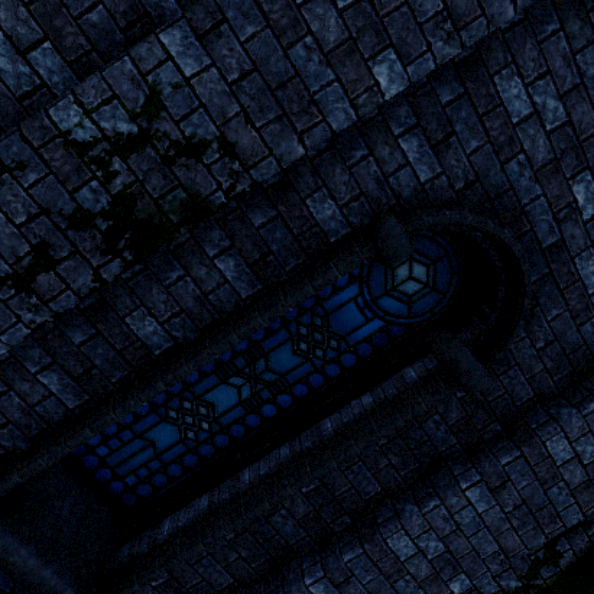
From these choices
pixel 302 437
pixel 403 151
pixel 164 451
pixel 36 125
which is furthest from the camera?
pixel 164 451

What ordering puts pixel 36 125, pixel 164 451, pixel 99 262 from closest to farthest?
pixel 36 125
pixel 99 262
pixel 164 451

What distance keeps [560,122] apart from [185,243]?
8.99 ft

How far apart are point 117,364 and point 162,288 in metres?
0.67

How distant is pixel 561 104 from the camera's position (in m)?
3.04

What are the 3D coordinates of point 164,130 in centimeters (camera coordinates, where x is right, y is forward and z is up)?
(-76, 265, 97)

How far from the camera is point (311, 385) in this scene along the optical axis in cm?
413

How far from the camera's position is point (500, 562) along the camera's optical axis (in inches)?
158

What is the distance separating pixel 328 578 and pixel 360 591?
0.32 meters

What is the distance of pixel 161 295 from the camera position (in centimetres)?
328

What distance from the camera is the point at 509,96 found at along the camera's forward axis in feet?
9.83

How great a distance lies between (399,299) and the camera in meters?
3.92

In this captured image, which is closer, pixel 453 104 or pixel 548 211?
pixel 453 104

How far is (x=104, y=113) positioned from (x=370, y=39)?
1572 millimetres

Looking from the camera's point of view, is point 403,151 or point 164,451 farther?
point 164,451

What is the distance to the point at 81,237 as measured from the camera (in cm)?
282

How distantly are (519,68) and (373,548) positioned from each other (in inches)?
148

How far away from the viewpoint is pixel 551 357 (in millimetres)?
3721

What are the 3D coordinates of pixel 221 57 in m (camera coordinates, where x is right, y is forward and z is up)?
(-0.42, 2.54, 1.36)

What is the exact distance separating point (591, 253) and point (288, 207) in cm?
237

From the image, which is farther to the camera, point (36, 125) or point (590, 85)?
point (590, 85)

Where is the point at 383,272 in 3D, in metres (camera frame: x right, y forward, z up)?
(0.73, 3.83, 0.22)

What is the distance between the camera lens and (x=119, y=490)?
4.32 metres
